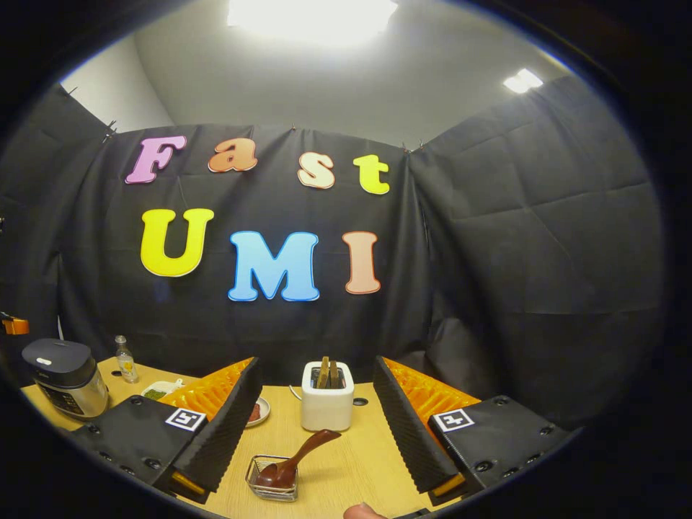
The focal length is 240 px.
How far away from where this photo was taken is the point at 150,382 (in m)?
0.485

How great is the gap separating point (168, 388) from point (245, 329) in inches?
16.94

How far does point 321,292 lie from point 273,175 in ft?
2.145

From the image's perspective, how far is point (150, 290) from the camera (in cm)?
68.3

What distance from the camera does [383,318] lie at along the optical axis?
103.4 centimetres

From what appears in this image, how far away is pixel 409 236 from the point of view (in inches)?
44.05

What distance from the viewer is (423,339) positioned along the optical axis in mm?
995

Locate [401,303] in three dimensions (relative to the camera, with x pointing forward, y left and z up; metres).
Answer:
(1.040, -0.262, -0.229)

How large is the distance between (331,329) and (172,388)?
706mm

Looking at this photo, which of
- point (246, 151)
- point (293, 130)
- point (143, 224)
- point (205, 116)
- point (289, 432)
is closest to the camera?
point (289, 432)

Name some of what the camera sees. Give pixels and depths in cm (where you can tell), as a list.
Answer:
- wire chopstick holder (273, 480)
- wooden spoon (296, 457)
- white toaster (326, 404): 43.1 cm
- tabletop (347, 460)

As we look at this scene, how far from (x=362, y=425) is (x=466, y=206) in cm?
98.5

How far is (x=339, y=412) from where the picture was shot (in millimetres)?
434

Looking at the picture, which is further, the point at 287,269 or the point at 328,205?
the point at 328,205

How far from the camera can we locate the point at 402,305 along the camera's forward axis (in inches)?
40.82

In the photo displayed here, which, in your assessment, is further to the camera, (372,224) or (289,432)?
(372,224)

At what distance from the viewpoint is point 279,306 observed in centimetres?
88.6

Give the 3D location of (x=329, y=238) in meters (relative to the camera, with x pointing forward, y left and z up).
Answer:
(1.014, 0.074, 0.107)
